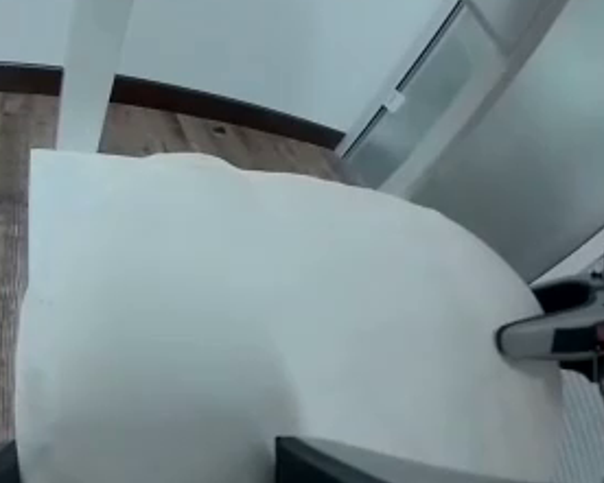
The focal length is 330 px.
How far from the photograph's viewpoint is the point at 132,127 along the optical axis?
965 mm

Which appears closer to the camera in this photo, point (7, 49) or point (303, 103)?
point (7, 49)

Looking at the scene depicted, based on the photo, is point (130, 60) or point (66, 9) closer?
point (66, 9)

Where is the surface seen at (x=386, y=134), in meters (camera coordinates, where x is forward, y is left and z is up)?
(1.632, -0.406, 0.494)

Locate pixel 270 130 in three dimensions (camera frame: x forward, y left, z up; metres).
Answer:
(1.463, 0.119, 0.489)

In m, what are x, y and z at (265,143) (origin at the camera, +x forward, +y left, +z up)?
(1.374, 0.133, 0.405)

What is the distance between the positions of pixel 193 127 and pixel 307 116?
57.6cm

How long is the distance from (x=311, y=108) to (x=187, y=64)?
60.5cm

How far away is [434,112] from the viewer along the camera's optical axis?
149.4 cm

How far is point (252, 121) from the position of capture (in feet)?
4.54

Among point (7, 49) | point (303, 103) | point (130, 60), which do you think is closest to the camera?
point (7, 49)

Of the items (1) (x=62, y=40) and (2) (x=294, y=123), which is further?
(2) (x=294, y=123)

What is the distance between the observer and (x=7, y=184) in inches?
22.38

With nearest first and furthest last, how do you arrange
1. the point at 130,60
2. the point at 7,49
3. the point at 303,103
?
the point at 7,49
the point at 130,60
the point at 303,103

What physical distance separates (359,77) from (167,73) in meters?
0.83

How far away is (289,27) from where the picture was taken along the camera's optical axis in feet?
3.77

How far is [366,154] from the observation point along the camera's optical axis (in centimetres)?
170.2

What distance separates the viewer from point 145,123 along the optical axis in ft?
3.34

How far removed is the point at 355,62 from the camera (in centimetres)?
140.1

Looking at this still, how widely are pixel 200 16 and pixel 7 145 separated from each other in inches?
29.22

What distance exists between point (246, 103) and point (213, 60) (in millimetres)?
234

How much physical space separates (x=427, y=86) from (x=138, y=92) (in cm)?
119.7

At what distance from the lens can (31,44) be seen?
2.380 ft
